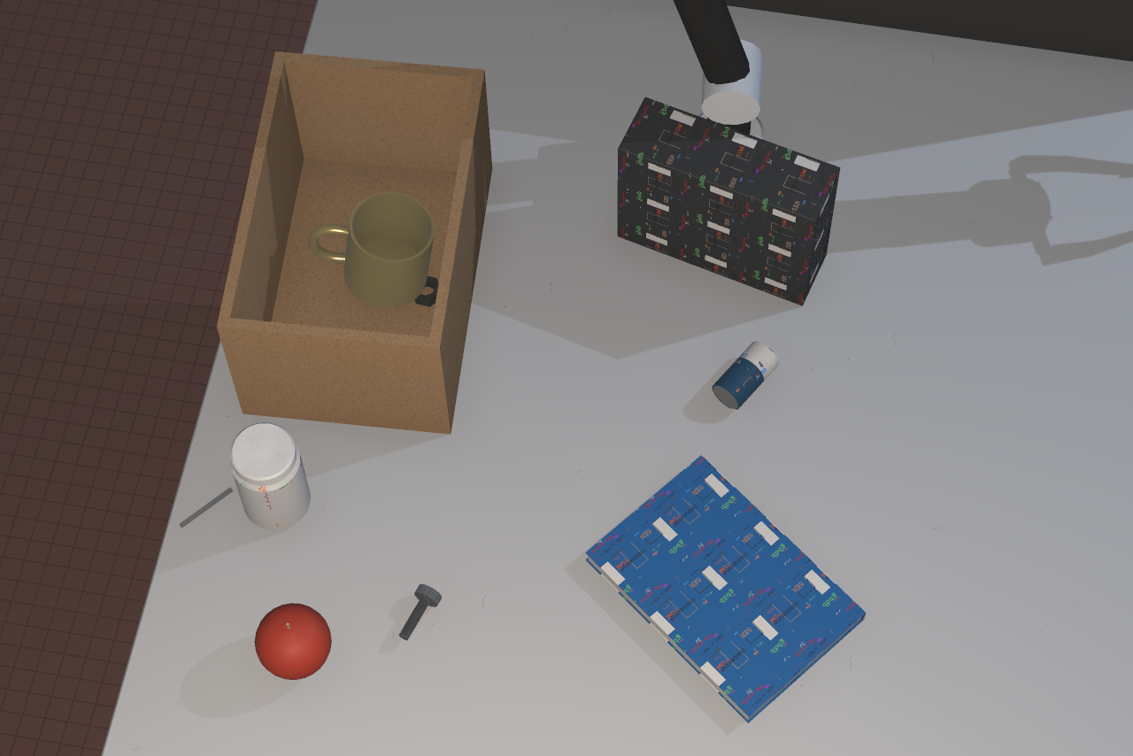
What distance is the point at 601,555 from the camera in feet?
7.094

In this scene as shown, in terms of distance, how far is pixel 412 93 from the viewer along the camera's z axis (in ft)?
7.418

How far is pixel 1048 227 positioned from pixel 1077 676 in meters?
0.471

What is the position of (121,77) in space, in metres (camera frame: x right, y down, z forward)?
(-0.640, -0.433, 3.414)

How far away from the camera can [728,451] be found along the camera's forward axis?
7.313ft

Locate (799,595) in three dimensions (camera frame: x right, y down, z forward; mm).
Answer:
(210, 196, 2141)

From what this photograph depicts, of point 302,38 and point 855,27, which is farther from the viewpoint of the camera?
point 302,38

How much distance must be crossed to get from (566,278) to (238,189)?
111.5 cm

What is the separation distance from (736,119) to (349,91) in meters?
0.372

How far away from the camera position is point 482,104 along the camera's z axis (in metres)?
2.243

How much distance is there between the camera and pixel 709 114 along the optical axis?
2.275 m

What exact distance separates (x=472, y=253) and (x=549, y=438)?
0.195 m

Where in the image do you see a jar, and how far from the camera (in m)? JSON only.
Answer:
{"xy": [270, 476], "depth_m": 2.102}

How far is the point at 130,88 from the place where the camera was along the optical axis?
11.171 ft

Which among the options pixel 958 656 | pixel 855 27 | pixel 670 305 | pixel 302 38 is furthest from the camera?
pixel 302 38

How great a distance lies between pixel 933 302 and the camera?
2301mm

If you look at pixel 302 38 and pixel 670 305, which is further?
pixel 302 38

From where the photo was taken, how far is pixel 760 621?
6.986 feet
